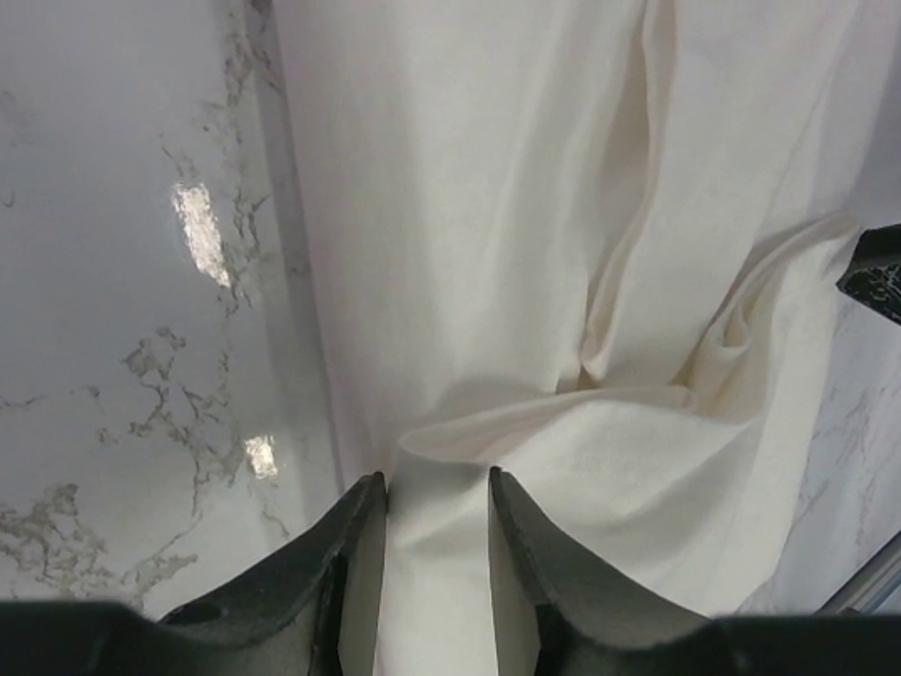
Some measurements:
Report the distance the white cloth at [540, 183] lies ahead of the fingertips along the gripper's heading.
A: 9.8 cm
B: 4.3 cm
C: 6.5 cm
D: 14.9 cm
C
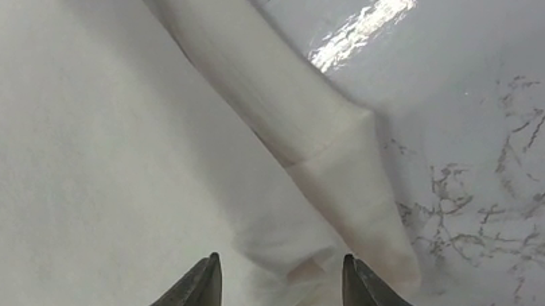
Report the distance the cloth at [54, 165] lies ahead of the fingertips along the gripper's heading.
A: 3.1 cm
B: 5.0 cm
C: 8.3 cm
B
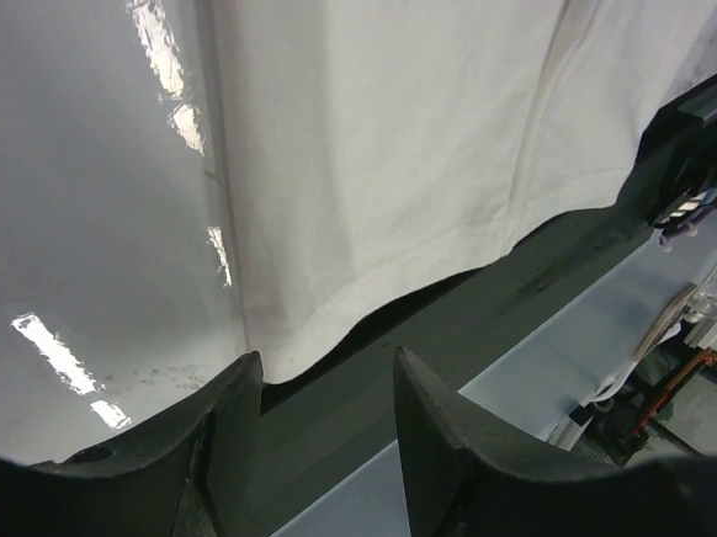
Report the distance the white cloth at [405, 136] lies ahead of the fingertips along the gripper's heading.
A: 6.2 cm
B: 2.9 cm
A
